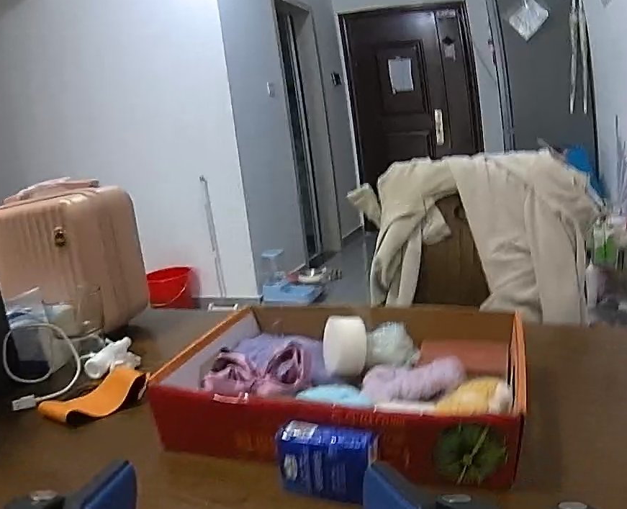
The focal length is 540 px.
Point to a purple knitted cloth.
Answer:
(271,347)

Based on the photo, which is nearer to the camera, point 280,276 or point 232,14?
point 232,14

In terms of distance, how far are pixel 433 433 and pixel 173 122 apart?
297.5 centimetres

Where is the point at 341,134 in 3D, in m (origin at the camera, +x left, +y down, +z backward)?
(-0.261, -1.070, -4.710)

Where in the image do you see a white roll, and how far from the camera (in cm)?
(345, 345), 54.0 cm

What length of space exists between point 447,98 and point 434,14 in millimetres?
787

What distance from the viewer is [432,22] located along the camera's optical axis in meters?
4.430

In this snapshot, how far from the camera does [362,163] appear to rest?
16.384ft

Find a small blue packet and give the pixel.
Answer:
(325,460)

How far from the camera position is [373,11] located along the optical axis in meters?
4.580

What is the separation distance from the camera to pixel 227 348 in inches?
23.41

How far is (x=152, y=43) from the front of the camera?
2.964m

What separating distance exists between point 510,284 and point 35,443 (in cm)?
99.4

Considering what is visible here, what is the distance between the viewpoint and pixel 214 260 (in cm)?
319.6

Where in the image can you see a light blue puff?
(333, 394)

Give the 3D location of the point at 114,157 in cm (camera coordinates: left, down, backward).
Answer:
(125.5, -65.8, -325.1)

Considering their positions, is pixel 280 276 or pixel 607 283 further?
pixel 280 276

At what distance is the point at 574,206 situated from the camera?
1.084 meters

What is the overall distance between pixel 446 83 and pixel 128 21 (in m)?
2.775

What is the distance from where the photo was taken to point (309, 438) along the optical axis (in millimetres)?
383

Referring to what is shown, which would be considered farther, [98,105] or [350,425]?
[98,105]
